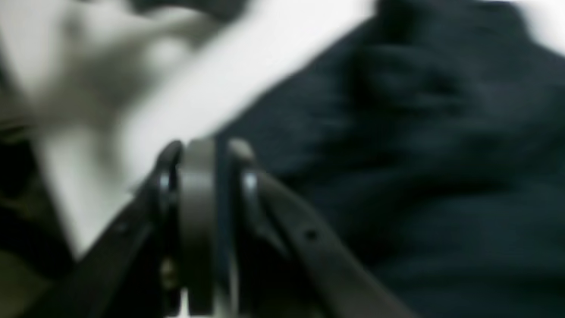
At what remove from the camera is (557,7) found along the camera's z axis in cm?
25.0

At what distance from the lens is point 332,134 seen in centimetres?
22.3

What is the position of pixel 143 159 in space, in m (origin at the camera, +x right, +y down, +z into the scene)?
(-0.088, 0.000, 0.254)

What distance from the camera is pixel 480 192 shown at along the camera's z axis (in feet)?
0.677

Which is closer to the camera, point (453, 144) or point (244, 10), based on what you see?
point (453, 144)

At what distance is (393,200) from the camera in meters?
0.206

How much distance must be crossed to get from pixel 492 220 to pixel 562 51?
0.101m

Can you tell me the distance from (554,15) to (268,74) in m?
0.152

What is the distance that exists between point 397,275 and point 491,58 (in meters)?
0.120

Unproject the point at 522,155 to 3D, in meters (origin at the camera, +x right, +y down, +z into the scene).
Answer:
(0.107, 0.000, 0.209)

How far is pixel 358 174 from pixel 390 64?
58mm

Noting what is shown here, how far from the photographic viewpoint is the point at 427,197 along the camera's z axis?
0.675 ft

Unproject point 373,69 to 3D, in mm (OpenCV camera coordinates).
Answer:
(45, -45, 228)

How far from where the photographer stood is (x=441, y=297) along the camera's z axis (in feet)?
0.611

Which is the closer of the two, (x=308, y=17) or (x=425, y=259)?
(x=425, y=259)

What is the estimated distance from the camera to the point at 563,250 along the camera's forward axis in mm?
190

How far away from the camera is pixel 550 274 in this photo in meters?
0.186

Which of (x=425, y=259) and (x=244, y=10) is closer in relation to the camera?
(x=425, y=259)

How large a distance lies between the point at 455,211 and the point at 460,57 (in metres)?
0.080

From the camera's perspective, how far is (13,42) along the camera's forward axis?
12.64 inches

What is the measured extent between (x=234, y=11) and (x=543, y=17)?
0.170 metres
